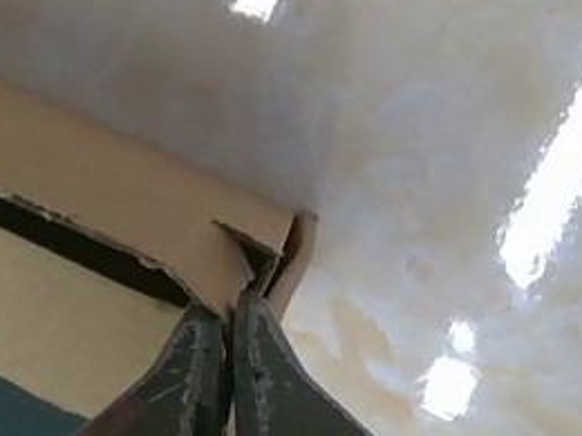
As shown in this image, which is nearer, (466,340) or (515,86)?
(515,86)

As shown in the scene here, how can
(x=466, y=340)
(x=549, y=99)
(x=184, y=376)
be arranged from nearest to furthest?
(x=184, y=376) → (x=549, y=99) → (x=466, y=340)

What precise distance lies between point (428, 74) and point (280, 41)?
47 mm

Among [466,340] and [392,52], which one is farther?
[466,340]

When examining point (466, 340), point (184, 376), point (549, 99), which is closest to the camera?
point (184, 376)

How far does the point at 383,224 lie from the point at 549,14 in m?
0.082

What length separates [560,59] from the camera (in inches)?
10.48

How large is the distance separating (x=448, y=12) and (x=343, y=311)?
0.340ft

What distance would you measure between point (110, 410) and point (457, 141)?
201 mm

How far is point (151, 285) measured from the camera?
16.3 cm

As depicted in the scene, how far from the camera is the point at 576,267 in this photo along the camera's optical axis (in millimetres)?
283

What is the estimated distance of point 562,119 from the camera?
0.889 feet

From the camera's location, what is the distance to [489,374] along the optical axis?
0.977 feet

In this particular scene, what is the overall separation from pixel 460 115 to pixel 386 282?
6.0cm

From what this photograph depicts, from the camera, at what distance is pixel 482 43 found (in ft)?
0.878

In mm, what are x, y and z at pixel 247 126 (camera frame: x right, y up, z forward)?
(-14, 30, 284)

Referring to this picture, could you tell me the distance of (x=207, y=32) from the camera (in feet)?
0.908

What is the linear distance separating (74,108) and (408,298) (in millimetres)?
127

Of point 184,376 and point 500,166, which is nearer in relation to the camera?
point 184,376

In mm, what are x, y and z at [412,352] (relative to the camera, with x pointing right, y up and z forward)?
(41, -45, 299)

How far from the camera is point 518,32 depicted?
0.265 m

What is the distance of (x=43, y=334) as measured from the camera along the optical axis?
0.163 meters

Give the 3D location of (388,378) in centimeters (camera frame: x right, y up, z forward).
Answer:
(3.3, -5.5, 30.3)
